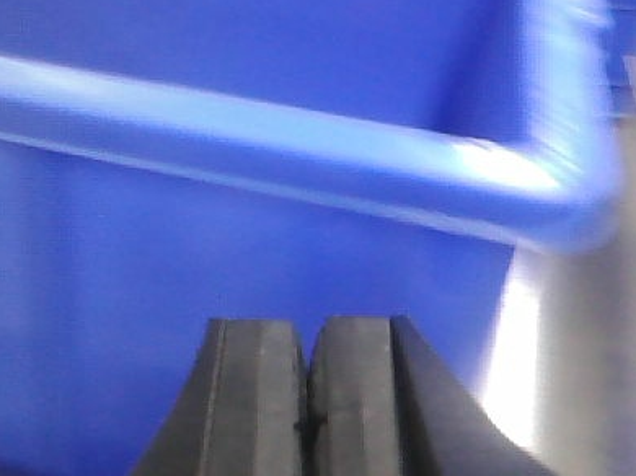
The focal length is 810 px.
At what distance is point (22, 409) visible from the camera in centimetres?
26.6

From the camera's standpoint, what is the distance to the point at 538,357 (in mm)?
369

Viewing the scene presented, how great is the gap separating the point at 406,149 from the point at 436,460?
103 millimetres

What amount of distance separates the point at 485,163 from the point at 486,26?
0.280 metres

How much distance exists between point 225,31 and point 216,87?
40 mm

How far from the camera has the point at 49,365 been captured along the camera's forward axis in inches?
9.94

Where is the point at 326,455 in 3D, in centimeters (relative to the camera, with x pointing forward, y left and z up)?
(9.1, -0.1, -2.4)

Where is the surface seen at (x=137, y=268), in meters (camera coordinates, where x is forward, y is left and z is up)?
(0.223, 0.049, -0.008)

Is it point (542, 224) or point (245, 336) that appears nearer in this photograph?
point (245, 336)

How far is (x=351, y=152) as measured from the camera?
0.177m

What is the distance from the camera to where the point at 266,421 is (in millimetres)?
92

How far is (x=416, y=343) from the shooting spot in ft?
0.357

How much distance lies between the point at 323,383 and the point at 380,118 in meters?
0.445

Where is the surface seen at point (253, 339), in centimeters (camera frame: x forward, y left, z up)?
(10.6, 0.8, -1.3)

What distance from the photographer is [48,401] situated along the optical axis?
261mm

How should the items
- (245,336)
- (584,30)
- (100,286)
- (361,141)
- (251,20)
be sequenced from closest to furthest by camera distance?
(245,336) → (361,141) → (100,286) → (584,30) → (251,20)

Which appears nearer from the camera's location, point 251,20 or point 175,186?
point 175,186

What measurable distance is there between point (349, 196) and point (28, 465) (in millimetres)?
164

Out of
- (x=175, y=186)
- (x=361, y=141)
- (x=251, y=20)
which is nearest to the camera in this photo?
(x=361, y=141)

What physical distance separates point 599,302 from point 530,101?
0.737 feet

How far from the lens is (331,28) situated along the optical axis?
0.508 metres

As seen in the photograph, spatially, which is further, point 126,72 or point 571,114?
point 126,72

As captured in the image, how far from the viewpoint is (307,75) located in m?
0.528
